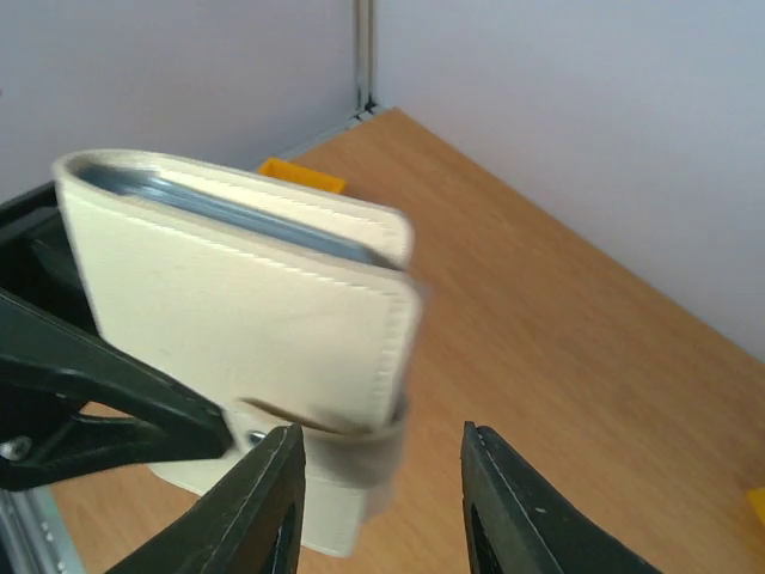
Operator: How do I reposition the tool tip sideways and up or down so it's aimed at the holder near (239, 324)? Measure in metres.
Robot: 0.029 m to the left, then 0.022 m up.
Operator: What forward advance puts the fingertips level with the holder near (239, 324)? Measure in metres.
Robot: 0.012 m.
